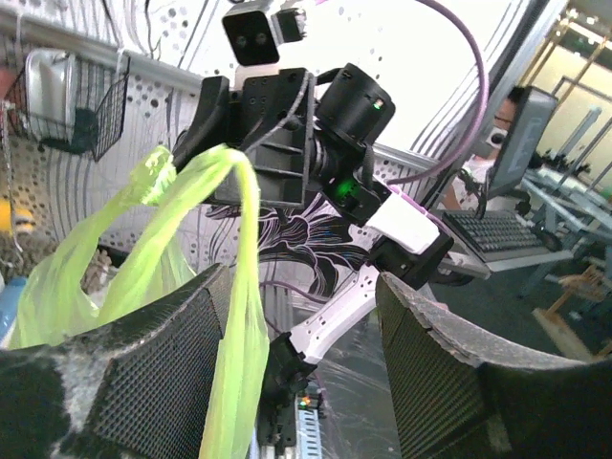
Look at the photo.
I need to know which of pixel (92, 382) and pixel (71, 45) is farther from the camera.
Answer: Pixel (71, 45) is deeper.
Not the pixel distance, the real one: how far is pixel (414, 382) from pixel (92, 382)?
Answer: My estimate is 7.4 cm.
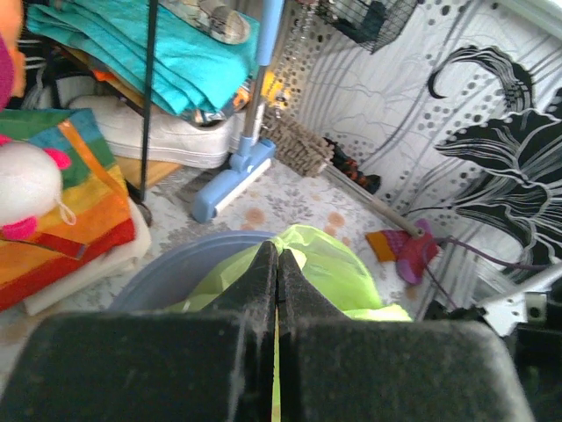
I need to know which of pixel (414, 202) and pixel (160, 178) is farther from the camera.
Answer: Pixel (414, 202) is deeper.
Not the pixel distance, the real one: how far is pixel (512, 243) from pixel (414, 202)?
Answer: My estimate is 23.5 cm.
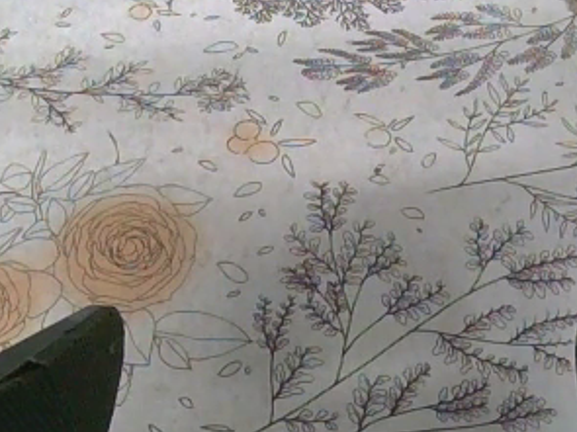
I need to know which of pixel (521, 303) and pixel (572, 22) is farther from the camera.
Answer: Pixel (572, 22) is deeper.
Not the pixel distance, the real one: how far is pixel (572, 409) from pixel (572, 22)?
Answer: My estimate is 14.3 cm.
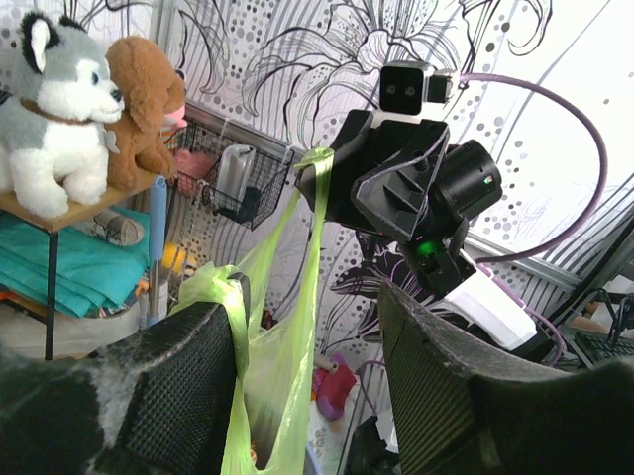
I need to know which of pixel (388, 256) and pixel (485, 90) is farther from the camera.
Answer: Pixel (388, 256) is deeper.
Not the pixel distance, the real one: how far is pixel (413, 17) from pixel (485, 90)?
Answer: My estimate is 18.9 cm.
